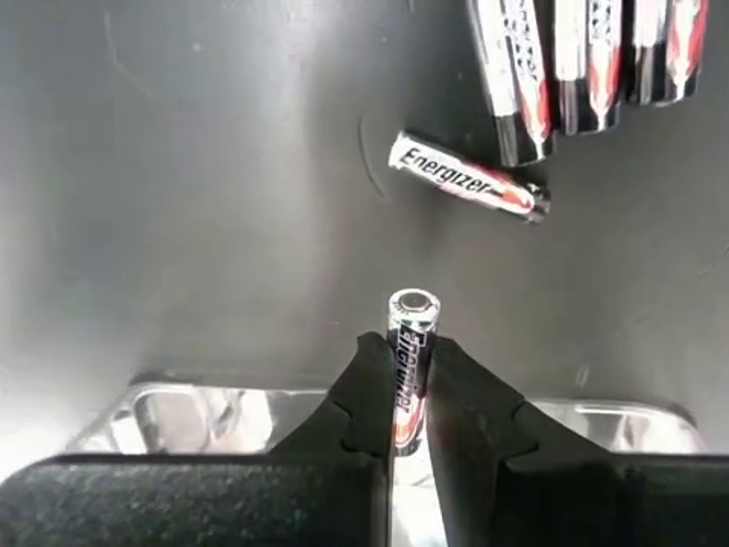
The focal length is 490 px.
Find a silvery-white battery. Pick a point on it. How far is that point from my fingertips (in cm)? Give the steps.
Where the fingertips would meet: pixel (406, 363), depth ~ 11.0 cm
Silvery-white battery: pixel (470, 181), depth ~ 12.9 cm
Ahead = object depth - fingertip depth = 12.9 - 11.0 = 1.9 cm
Right of the fingertips ~ 1.8 cm
Down from the fingertips ~ -4.4 cm
Distance = sqrt(ahead**2 + right**2 + down**2) = sqrt(1.9**2 + 1.8**2 + (-4.4)**2) = 5.1 cm
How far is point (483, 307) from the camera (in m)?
0.157
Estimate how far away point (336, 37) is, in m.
0.121
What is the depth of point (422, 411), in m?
0.102
